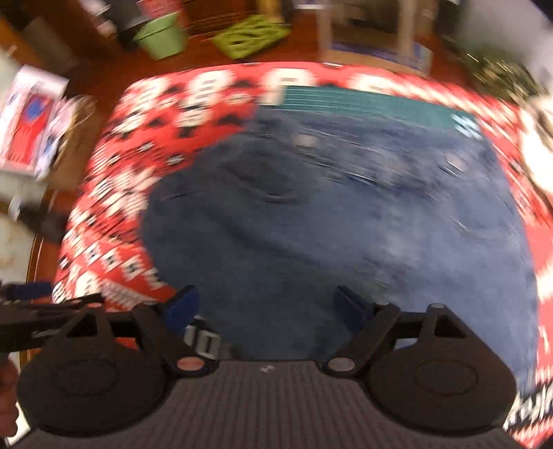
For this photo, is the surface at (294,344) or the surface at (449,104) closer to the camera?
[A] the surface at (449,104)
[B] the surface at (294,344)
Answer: B
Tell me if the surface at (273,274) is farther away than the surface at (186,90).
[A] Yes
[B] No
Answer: B
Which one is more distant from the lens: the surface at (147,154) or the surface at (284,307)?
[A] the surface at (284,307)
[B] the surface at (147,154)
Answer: B
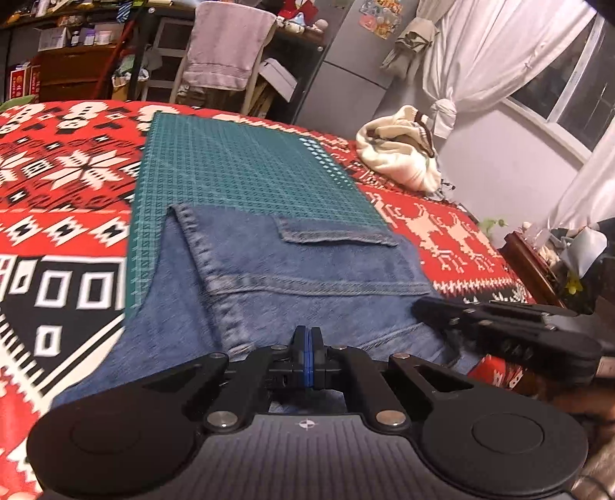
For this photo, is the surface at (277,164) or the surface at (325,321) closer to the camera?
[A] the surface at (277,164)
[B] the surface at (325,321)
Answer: B
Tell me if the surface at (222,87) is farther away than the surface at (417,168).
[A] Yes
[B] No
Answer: A
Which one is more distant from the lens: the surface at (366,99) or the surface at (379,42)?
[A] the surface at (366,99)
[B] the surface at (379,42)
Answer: A
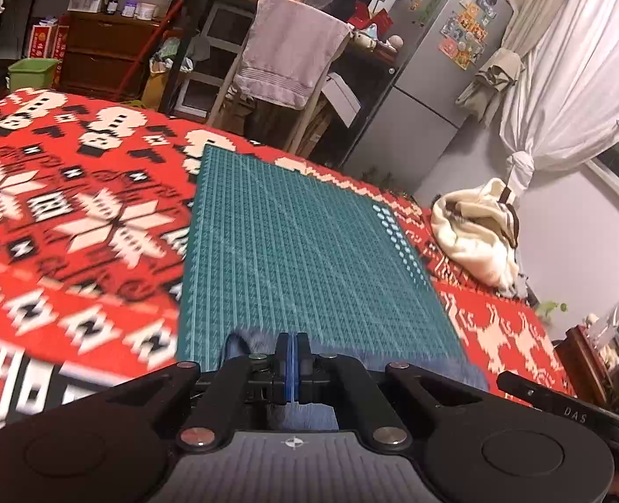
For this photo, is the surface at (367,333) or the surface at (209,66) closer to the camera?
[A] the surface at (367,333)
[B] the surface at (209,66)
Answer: A
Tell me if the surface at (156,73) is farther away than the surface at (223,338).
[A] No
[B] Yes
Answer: B
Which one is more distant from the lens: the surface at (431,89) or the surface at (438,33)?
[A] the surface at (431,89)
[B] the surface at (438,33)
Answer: A
